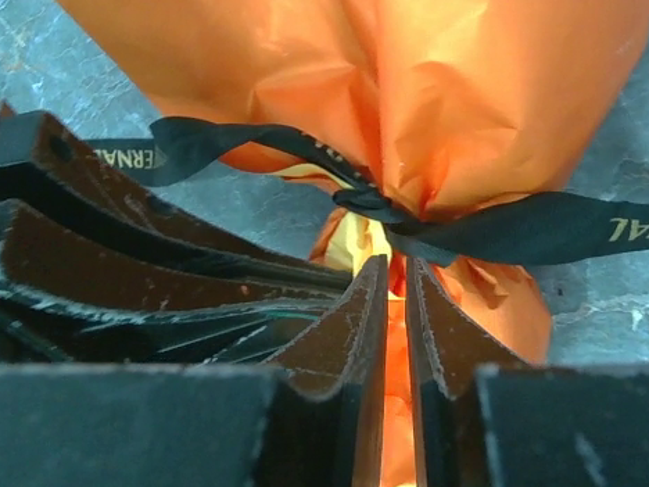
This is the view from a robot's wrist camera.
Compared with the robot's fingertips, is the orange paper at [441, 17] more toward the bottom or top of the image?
top
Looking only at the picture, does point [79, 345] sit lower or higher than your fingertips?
lower
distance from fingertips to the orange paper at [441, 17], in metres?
0.067
